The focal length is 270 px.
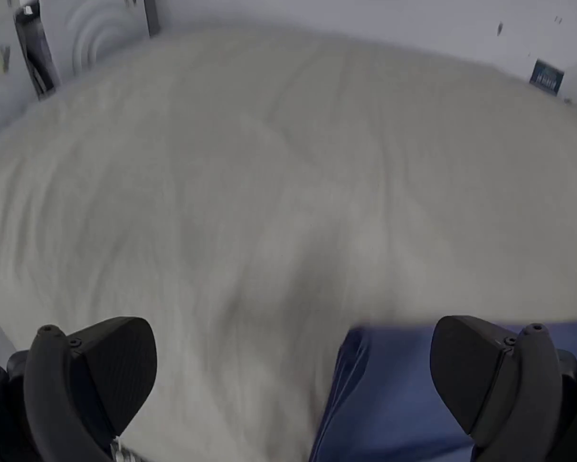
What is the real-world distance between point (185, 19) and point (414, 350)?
4.875ft

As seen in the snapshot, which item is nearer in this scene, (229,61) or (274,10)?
(229,61)

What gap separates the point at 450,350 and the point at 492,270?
252 millimetres

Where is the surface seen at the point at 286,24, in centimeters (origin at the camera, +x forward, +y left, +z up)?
(90.0, 1.3, 85.8)

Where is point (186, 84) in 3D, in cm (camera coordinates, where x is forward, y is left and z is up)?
(49.0, 22.2, 30.4)

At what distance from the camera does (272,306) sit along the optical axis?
242 millimetres

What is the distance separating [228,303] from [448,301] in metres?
0.216

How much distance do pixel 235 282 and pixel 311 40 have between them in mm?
821

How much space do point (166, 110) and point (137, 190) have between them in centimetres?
20.1

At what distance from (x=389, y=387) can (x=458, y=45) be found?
3.850ft

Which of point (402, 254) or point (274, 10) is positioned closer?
point (402, 254)

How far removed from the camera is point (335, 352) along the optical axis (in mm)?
218

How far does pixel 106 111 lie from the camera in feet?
1.441

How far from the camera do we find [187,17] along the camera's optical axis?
37.69 inches

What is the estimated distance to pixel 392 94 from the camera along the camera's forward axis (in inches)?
18.74

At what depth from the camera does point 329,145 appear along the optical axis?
1.206ft

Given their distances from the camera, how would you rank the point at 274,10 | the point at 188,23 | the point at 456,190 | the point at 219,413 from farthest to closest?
the point at 188,23
the point at 274,10
the point at 456,190
the point at 219,413

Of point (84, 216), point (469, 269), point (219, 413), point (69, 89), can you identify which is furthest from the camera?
point (69, 89)

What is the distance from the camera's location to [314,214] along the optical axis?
0.300 metres

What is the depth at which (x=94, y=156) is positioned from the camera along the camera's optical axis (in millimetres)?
356

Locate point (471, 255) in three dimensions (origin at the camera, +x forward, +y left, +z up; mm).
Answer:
(267, -211, -35)

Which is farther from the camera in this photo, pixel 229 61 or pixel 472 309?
pixel 229 61

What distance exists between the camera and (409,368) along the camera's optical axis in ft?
0.675
